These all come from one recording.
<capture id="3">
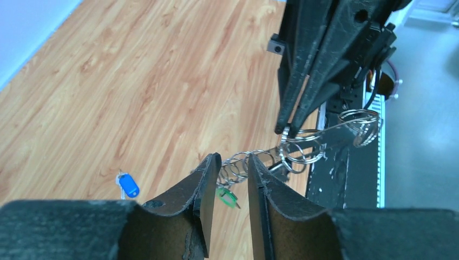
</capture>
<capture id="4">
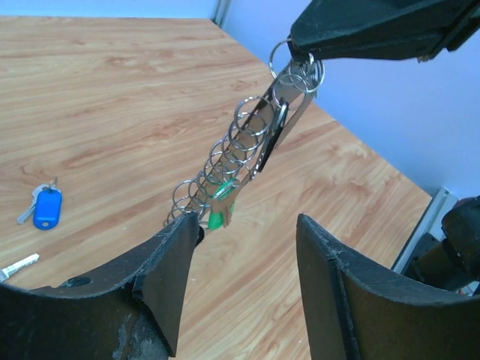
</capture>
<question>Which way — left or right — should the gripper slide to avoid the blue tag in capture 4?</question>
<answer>right</answer>
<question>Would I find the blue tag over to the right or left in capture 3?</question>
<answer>left</answer>
